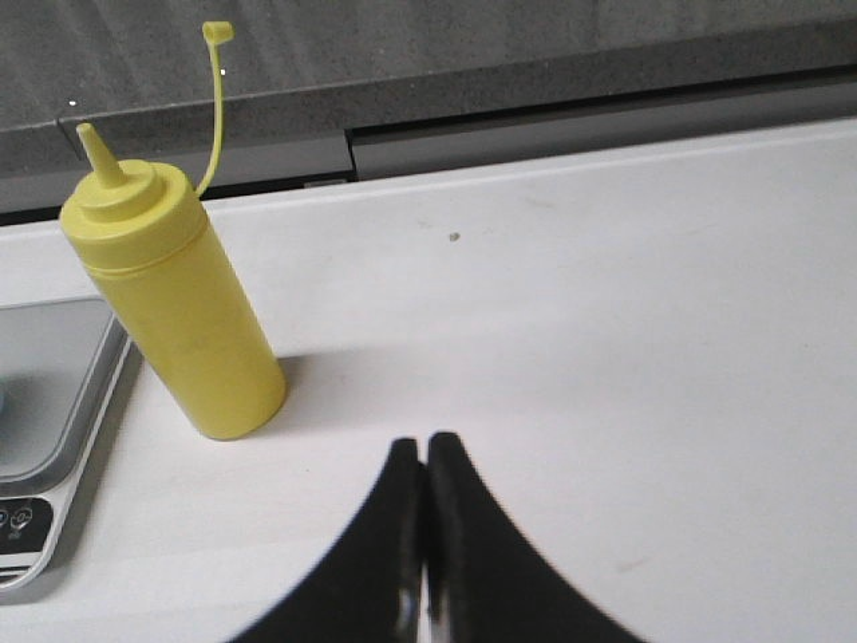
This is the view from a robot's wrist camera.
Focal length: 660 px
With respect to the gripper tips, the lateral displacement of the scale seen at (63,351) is two hundred thirty-eight millimetres to the left.
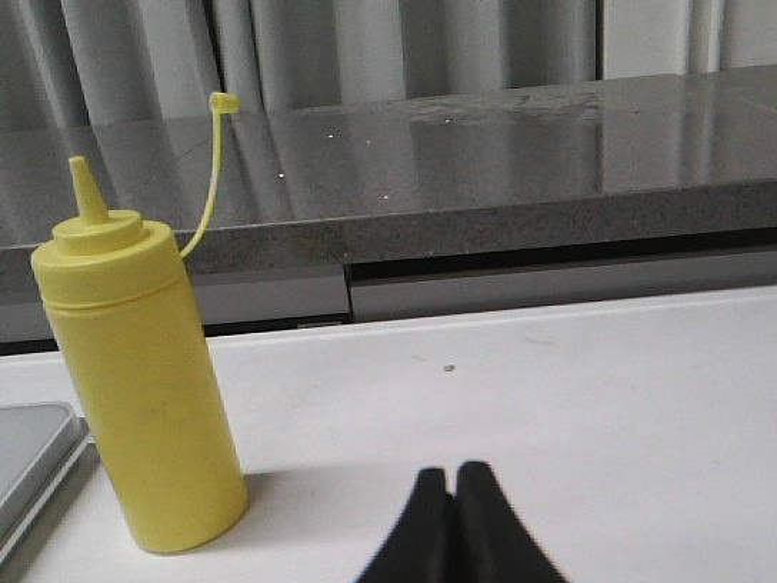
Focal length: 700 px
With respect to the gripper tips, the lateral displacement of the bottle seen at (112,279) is one hundred fifty millimetres to the left.
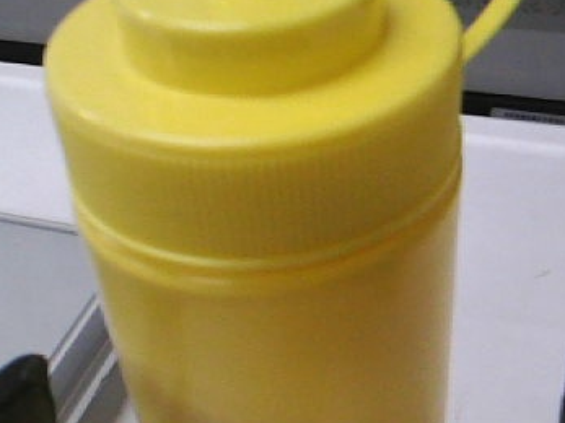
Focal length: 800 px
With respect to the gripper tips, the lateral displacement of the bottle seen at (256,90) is nine millimetres to the left.
